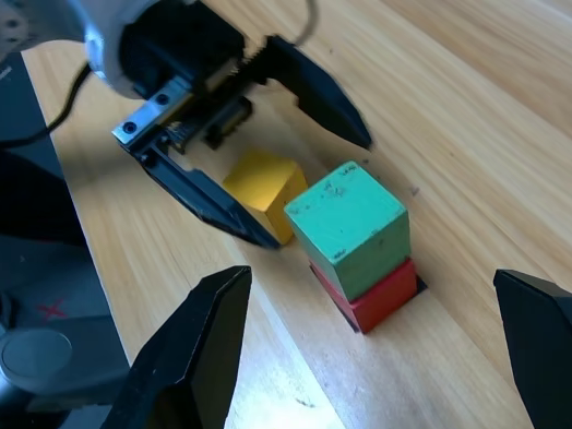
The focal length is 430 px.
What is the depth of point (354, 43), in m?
0.37
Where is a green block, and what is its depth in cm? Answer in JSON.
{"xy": [350, 226], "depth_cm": 18.2}
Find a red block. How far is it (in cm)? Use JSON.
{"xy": [397, 288], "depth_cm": 22.6}
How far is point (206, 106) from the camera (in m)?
0.24
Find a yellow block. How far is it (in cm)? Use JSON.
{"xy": [266, 180], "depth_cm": 26.0}
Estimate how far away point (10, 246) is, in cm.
122.6
